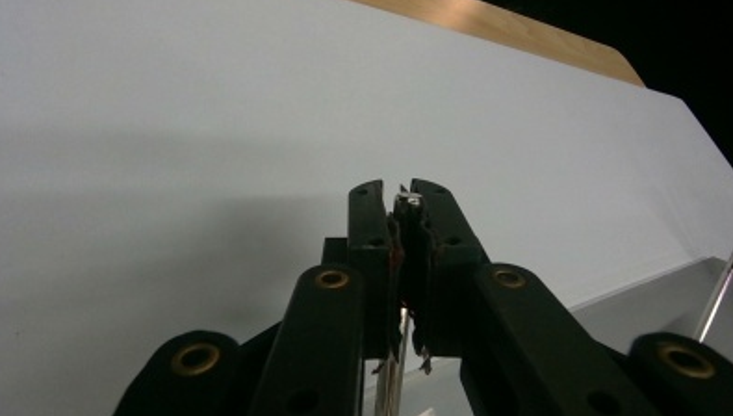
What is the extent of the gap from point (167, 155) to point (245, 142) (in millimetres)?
27

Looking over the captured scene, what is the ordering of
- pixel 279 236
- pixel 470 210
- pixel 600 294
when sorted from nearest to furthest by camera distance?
pixel 279 236 < pixel 470 210 < pixel 600 294

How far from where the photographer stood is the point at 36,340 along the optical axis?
0.087 m

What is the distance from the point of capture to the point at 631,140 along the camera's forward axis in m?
0.340

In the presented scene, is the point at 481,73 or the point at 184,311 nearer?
the point at 184,311

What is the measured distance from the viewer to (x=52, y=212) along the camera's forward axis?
10.0cm

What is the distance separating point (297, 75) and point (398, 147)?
53 mm

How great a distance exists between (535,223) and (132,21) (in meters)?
0.197

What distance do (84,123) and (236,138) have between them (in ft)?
0.145

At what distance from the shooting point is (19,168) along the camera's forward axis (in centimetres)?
10.1

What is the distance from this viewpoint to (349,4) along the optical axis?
216 mm

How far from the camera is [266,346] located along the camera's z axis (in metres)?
0.066

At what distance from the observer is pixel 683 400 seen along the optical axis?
51 millimetres

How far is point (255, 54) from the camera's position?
0.532 feet

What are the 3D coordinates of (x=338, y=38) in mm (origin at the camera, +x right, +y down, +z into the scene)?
(-14, -83, 196)

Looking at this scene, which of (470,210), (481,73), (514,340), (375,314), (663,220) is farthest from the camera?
(663,220)

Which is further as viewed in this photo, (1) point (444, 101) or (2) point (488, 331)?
(1) point (444, 101)

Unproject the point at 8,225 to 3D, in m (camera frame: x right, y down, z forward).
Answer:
(-0.086, 0.004, 0.094)

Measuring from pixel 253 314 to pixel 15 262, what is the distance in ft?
0.188

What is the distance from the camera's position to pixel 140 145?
0.393 ft

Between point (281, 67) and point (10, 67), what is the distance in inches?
3.46

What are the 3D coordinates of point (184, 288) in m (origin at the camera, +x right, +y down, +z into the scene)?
(-0.049, 0.022, 0.108)

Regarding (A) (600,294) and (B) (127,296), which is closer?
(B) (127,296)
